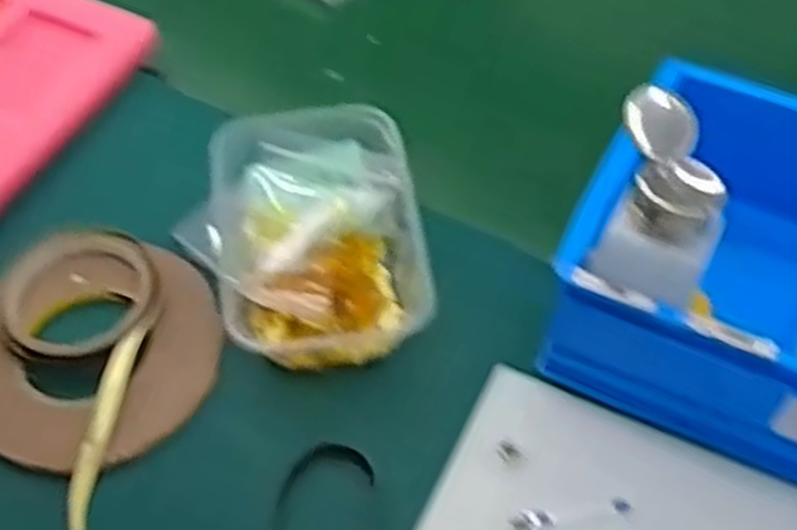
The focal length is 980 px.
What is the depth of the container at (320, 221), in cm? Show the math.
Edge pixels: (305, 107), (303, 369)
Physical size ≈ 15.5 cm
Size in pixels = √((305 − 303)² + (369 − 107)²) = 262 px
Depth = focal length × physical size / size in pixels = 980 × 15.5 / 262 = 58.0 cm
